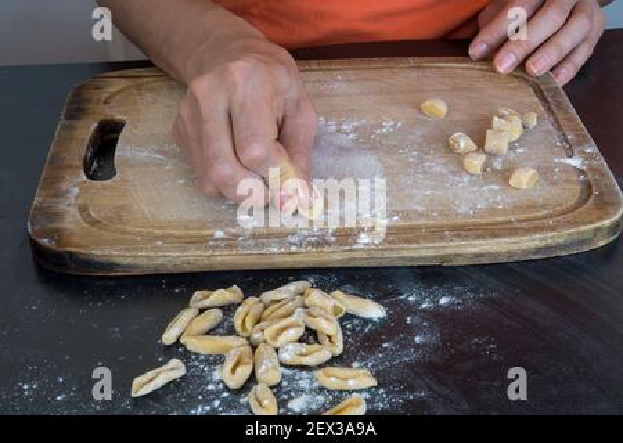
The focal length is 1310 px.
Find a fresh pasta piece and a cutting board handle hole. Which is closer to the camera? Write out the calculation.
Fresh pasta piece: at (212, 344), depth ≈ 82.8 cm
Cutting board handle hole: at (103, 150), depth ≈ 102.9 cm
Comparison: 82.8 < 102.9
Closer to the camera: fresh pasta piece
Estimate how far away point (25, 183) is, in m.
0.98
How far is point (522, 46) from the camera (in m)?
1.09
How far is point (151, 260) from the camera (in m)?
0.88
